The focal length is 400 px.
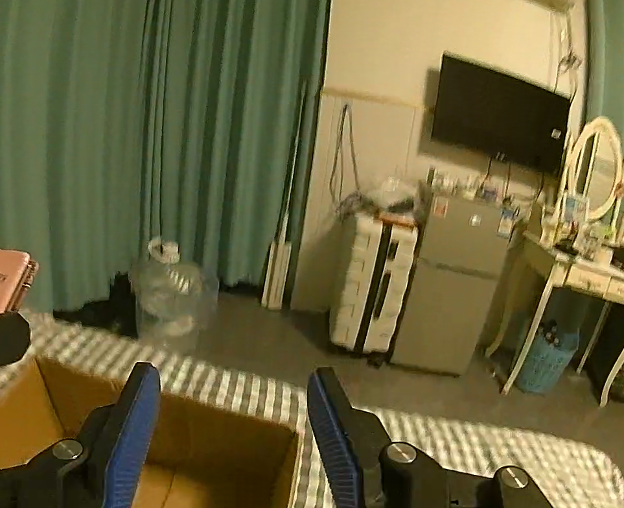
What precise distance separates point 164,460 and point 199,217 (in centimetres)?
195.9

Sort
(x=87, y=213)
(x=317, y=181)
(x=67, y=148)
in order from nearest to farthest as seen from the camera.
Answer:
(x=67, y=148) → (x=87, y=213) → (x=317, y=181)

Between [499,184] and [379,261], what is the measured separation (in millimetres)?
825

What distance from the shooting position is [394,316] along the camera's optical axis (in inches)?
67.10

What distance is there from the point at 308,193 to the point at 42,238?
1.280 metres

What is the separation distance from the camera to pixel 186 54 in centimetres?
188.0

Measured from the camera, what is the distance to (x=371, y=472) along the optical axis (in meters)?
0.073

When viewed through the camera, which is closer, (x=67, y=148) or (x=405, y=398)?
(x=67, y=148)

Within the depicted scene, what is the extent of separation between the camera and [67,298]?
5.012 feet

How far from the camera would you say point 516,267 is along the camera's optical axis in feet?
6.133

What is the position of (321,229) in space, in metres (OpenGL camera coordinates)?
(0.048, 0.123, -2.075)

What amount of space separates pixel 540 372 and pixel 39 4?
2583 mm

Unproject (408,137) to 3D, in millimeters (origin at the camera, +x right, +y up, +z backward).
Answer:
(488, 562, -1875)

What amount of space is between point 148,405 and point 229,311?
80.29 inches

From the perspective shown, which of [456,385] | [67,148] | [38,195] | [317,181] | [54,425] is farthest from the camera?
[317,181]

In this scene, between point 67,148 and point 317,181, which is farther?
point 317,181

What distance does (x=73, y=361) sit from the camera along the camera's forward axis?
39.9 centimetres

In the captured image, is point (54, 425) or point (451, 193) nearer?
point (54, 425)

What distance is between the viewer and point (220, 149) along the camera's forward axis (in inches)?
79.61

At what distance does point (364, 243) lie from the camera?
1.608 m

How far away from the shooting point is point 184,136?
2.018 metres

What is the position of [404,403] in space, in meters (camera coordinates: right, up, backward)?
(0.403, -0.604, -1.553)

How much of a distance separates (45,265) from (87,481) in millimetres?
1594
